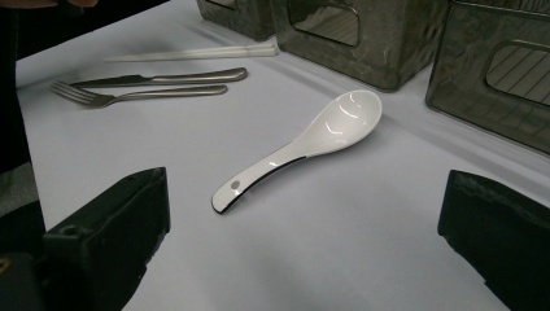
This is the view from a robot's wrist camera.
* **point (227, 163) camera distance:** 0.210 m
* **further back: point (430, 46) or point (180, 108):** point (180, 108)
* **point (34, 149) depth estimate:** 0.273 m
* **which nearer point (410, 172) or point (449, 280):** point (449, 280)
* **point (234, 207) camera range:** 0.182 m
